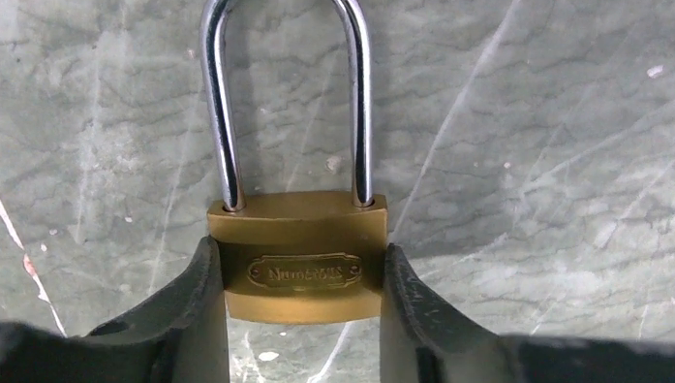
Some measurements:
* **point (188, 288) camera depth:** 9.6 centimeters
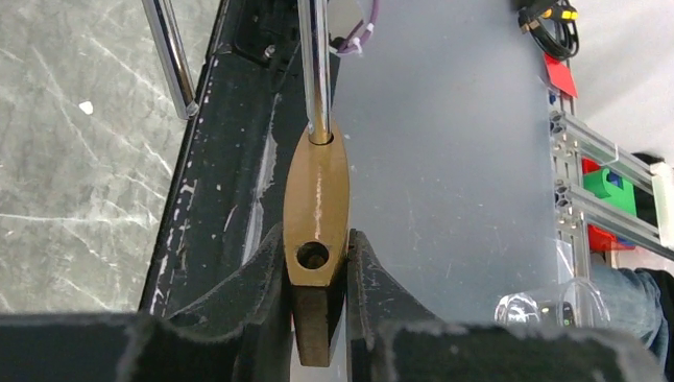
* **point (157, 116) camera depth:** 36.3 centimeters
